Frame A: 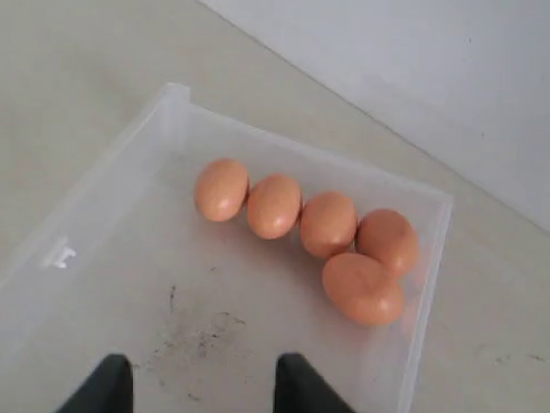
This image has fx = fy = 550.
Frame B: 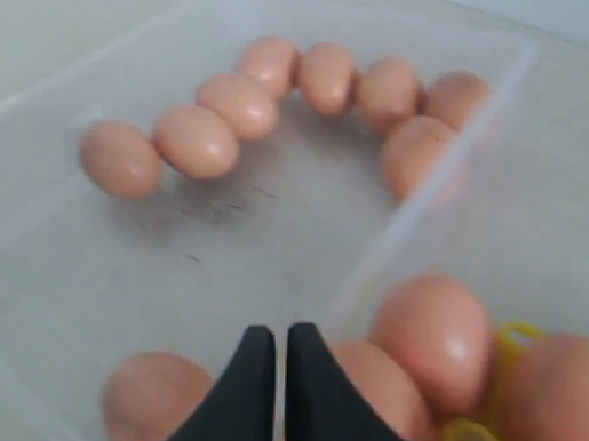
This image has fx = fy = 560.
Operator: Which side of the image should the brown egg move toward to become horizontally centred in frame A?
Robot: Left
